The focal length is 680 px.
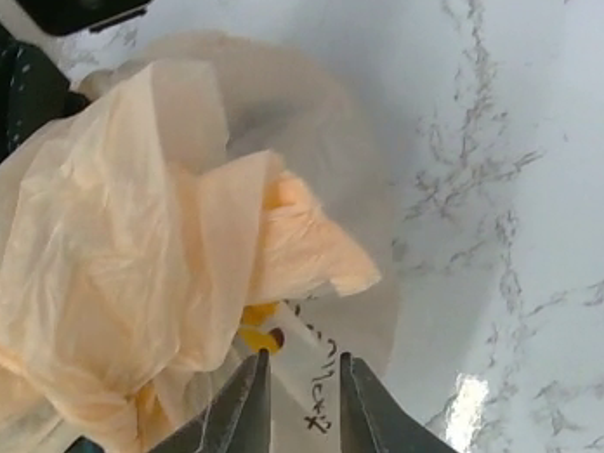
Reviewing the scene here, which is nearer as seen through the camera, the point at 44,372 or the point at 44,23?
the point at 44,372

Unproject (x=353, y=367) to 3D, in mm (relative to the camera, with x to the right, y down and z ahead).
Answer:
(10, 27, 131)

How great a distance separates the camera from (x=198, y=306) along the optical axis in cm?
15.9

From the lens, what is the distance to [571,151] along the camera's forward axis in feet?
1.236

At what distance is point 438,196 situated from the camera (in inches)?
15.15

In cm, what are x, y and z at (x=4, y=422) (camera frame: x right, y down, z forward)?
(-7.1, 4.7, 15.8)

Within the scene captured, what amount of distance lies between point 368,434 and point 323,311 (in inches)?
5.22

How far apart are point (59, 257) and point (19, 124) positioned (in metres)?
0.060

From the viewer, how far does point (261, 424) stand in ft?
0.468

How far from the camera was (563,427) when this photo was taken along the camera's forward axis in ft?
1.186

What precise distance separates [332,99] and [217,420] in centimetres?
22.9

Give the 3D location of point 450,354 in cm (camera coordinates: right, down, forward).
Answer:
(8.3, 7.2, 37.5)

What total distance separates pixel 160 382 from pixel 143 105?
69 millimetres

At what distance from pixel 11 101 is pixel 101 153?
0.189 ft

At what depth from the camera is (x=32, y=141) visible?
0.553ft

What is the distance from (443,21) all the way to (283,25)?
93 mm

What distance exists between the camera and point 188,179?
6.06 inches

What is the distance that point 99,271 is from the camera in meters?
0.151

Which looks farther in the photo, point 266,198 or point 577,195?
point 577,195

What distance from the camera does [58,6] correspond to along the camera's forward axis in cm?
22.5

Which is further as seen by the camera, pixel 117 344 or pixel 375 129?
pixel 375 129

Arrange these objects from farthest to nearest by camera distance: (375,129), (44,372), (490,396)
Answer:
(375,129)
(490,396)
(44,372)

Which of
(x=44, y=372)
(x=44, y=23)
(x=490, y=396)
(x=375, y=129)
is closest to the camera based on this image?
(x=44, y=372)
